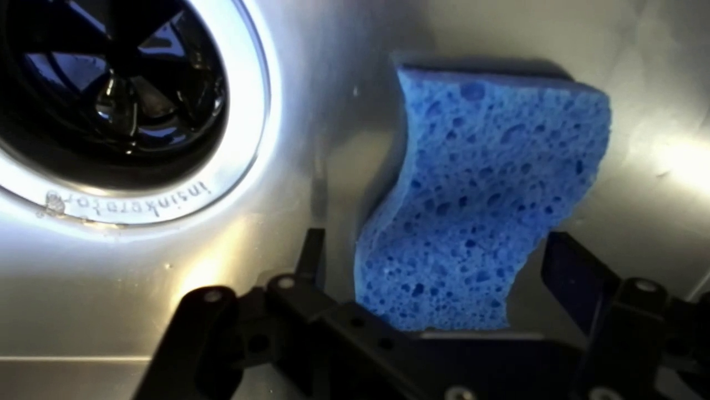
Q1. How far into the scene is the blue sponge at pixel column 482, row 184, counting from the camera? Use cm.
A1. 14.8

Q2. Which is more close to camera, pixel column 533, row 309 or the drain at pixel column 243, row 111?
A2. drain at pixel column 243, row 111

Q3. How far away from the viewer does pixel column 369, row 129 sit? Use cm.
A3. 15.3

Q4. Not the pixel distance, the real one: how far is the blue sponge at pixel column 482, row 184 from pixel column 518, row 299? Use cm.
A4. 9.4

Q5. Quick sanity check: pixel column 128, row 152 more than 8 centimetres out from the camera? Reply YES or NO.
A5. YES

